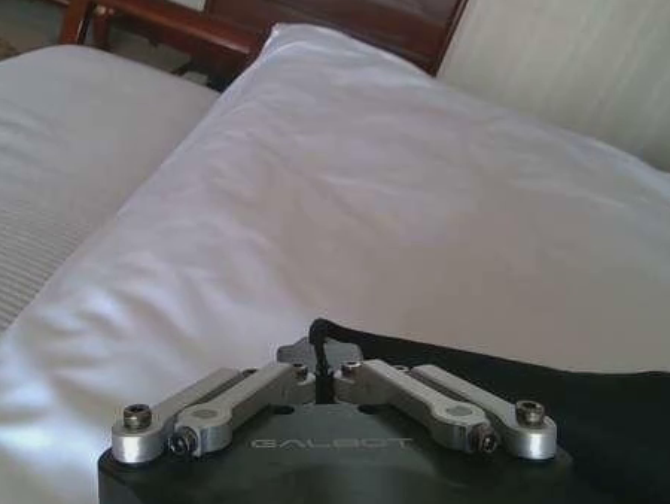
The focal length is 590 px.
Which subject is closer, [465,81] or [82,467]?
[82,467]

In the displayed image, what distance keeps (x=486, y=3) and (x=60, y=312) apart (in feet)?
9.95

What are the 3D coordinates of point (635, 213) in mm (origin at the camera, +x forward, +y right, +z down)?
(854, 414, -54)

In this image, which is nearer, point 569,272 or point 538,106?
point 569,272

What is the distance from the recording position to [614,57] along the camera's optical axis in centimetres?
300.7

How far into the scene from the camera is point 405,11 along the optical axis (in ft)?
8.37

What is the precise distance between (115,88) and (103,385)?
3.085 feet

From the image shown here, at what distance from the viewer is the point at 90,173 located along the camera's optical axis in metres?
0.77

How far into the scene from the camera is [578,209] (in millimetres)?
780

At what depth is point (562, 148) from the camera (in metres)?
1.07

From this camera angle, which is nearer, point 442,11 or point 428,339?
point 428,339

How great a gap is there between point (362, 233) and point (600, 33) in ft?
9.71

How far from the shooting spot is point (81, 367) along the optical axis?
27.0 cm

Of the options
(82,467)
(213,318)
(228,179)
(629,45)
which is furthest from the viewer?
(629,45)

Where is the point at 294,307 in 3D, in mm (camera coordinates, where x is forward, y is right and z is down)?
(374, -27, 35)

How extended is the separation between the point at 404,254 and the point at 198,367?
24.8cm

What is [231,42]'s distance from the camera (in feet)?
4.07

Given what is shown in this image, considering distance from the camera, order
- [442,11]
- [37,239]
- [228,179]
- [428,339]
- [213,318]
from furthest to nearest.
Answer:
[442,11]
[37,239]
[228,179]
[428,339]
[213,318]

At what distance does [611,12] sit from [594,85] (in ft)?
1.16

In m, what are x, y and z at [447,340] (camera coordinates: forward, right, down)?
(0.406, 0.074, 0.059)

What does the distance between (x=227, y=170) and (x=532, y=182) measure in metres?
0.45

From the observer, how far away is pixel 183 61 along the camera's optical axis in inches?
111.66

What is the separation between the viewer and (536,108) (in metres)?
3.15
